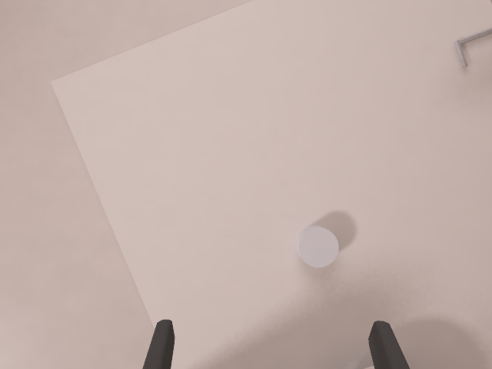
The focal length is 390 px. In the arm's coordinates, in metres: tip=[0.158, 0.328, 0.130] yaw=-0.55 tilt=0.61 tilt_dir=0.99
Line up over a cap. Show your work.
Cap: pixel (317, 246)
Spot straight below the gripper: (255, 256)
Gap right in the image ≈ 0.040 m
Gap up in the image ≈ 0.009 m
Image right, in the arm's axes = (cos(yaw), sin(yaw)) = (cos(-0.55), sin(-0.55)) = (0.853, -0.523)
Image up, in the arm's axes = (-sin(yaw), cos(yaw)) = (0.523, 0.853)
Move = gap right · image right + gap up · image up = 0.040 · (0.853, -0.523) + 0.009 · (0.523, 0.853) = (0.039, -0.013) m
Goal = tip + move = (0.158, 0.328) + (0.039, -0.013) = (0.197, 0.315) m
Distance to move = √(0.039² + (-0.013)²) = 0.041 m
Lined up before the move (within 0.02 m)? 0.041 ≥ 0.02, so no
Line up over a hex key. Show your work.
Hex key: pixel (467, 40)
Spot straight below the gripper: (255, 256)
Gap right in the image ≈ 0.142 m
Gap up in the image ≈ 0.148 m
Image right, in the arm's axes = (cos(yaw), sin(yaw)) = (cos(-0.55), sin(-0.55)) = (0.853, -0.523)
Image up, in the arm's axes = (-sin(yaw), cos(yaw)) = (0.523, 0.853)
Move = gap right · image right + gap up · image up = 0.142 · (0.853, -0.523) + 0.148 · (0.523, 0.853) = (0.199, 0.052) m
Goal = tip + move = (0.158, 0.328) + (0.199, 0.052) = (0.357, 0.380) m
Distance to move = √(0.199² + 0.052²) = 0.206 m
Lined up before the move (within 0.02 m)? 0.206 ≥ 0.02, so no
